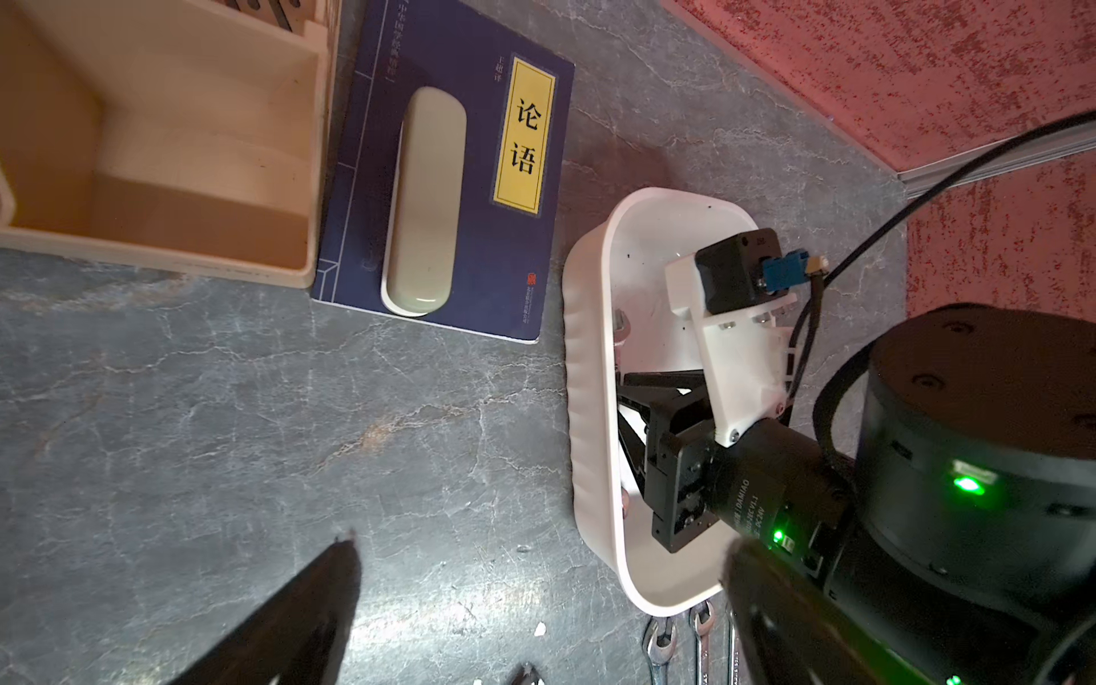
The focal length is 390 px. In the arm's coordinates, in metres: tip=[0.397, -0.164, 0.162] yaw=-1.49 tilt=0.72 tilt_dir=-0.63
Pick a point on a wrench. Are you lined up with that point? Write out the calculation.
Wrench: at (698, 619)
Going straight down, the gripper lands at: (415, 445)
Offset right in the picture ≈ 0.239 m
Offset up in the picture ≈ -0.162 m
Picture right, in the arm's axes = (cos(yaw), sin(yaw)) = (cos(-1.49), sin(-1.49)) = (0.081, -0.997)
Picture up, in the arm's axes = (-sin(yaw), cos(yaw)) = (0.997, 0.081)
Move = offset right × picture right + offset up × picture up = 0.239 × (0.081, -0.997) + (-0.162) × (0.997, 0.081) = (-0.142, -0.251) m
Goal = tip + move = (0.397, -0.164) + (-0.142, -0.251) = (0.255, -0.415) m
Distance to move = √((-0.142)² + (-0.251)²) = 0.288 m
Lined up (within 0.02 m)? 0.288 ≥ 0.02, so no
